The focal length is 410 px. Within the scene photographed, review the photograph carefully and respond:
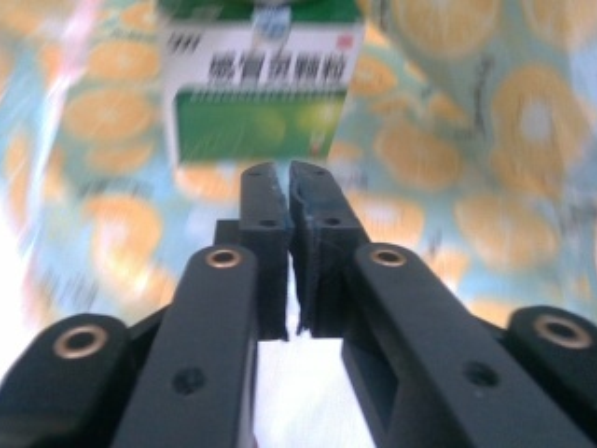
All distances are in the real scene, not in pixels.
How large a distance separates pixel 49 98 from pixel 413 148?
20.5 centimetres

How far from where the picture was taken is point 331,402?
0.148m

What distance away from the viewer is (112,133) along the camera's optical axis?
0.201 m

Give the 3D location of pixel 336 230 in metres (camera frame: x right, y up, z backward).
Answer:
(0.007, -0.001, -0.082)

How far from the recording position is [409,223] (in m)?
0.199

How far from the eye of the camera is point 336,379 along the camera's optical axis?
0.503 feet

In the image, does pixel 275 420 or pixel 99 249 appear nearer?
pixel 275 420

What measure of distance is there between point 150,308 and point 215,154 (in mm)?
82

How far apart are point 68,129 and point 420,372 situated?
210 mm

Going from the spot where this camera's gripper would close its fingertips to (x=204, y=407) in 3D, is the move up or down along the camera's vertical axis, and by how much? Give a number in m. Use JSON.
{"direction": "down", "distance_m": 0.025}

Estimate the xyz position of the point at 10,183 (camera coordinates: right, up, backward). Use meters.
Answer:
(-0.134, 0.019, -0.176)

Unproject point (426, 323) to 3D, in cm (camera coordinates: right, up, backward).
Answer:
(1.8, -1.4, -6.0)

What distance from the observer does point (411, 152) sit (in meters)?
0.232

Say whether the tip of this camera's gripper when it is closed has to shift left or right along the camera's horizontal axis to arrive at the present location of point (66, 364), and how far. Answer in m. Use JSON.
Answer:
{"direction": "left", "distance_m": 0.026}

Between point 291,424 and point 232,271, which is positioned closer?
point 232,271

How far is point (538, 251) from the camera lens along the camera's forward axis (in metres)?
0.203

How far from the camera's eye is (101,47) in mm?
248

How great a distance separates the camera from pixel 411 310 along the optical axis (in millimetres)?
63

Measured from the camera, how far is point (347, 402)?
149 millimetres

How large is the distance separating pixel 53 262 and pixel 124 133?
0.255ft

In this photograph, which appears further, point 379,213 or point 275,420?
point 379,213

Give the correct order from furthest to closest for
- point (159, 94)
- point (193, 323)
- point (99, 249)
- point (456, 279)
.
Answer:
1. point (159, 94)
2. point (456, 279)
3. point (99, 249)
4. point (193, 323)

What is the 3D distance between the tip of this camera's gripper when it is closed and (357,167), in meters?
0.119

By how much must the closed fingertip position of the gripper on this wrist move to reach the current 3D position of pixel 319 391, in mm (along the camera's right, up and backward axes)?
(13, -66, -42)

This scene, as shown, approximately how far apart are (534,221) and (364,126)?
101 mm

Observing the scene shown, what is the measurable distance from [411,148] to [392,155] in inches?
0.55

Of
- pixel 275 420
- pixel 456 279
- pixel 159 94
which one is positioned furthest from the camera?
pixel 159 94
